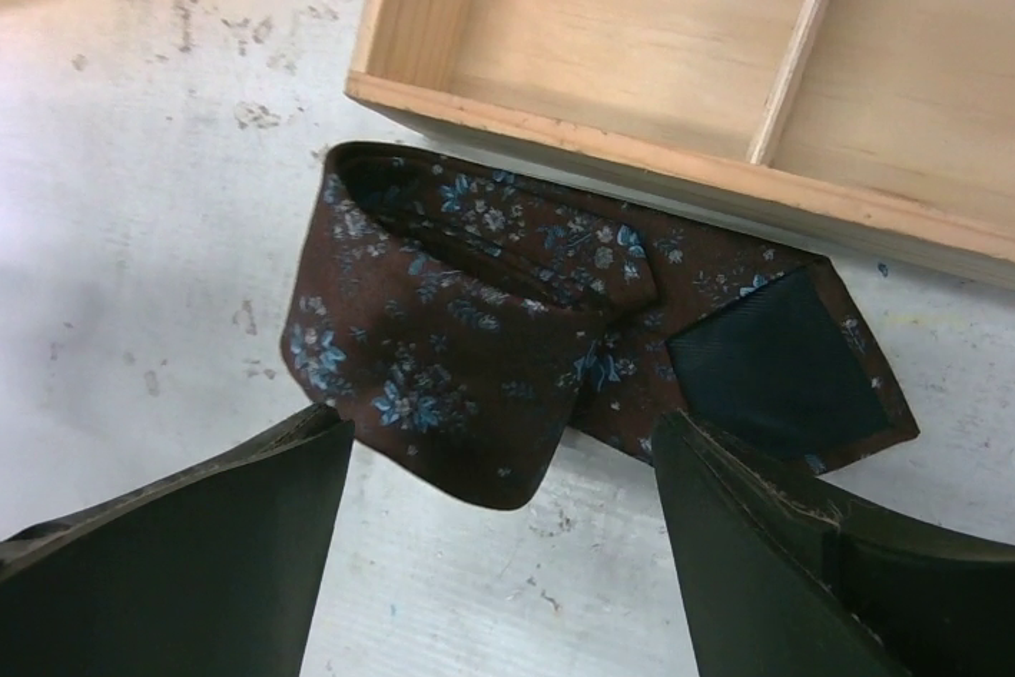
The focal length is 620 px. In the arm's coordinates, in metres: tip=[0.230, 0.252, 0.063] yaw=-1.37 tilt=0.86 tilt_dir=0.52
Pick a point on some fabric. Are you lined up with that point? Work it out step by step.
Fabric: pixel (563, 285)
Where the gripper would land, going straight down: (514, 410)
Offset right in the image ≈ 0.004 m
Offset up in the image ≈ 0.033 m
Image right, in the arm's axes = (cos(yaw), sin(yaw)) = (cos(-1.37), sin(-1.37)) = (0.199, -0.980)
Image up, in the arm's axes = (-sin(yaw), cos(yaw)) = (0.980, 0.199)
Move = offset right × image right + offset up × image up = 0.004 × (0.199, -0.980) + 0.033 × (0.980, 0.199) = (0.033, 0.003) m
New position = tip + move = (0.230, 0.252) + (0.033, 0.003) = (0.263, 0.255) m
Length of the move = √(0.033² + 0.003²) = 0.033 m
Lined up (within 0.02 m)? 0.033 ≥ 0.02, so no
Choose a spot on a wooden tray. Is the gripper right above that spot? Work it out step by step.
Wooden tray: pixel (914, 142)
Where the gripper would land, going straight down: (514, 410)
Offset right in the image ≈ 0.097 m
Offset up in the image ≈ 0.072 m
Image right, in the arm's axes = (cos(yaw), sin(yaw)) = (cos(-1.37), sin(-1.37)) = (0.199, -0.980)
Image up, in the arm's axes = (-sin(yaw), cos(yaw)) = (0.980, 0.199)
Move = offset right × image right + offset up × image up = 0.097 × (0.199, -0.980) + 0.072 × (0.980, 0.199) = (0.090, -0.081) m
New position = tip + move = (0.230, 0.252) + (0.090, -0.081) = (0.320, 0.171) m
Length of the move = √(0.090² + (-0.081)²) = 0.121 m
Lined up (within 0.02 m)? 0.121 ≥ 0.02, so no
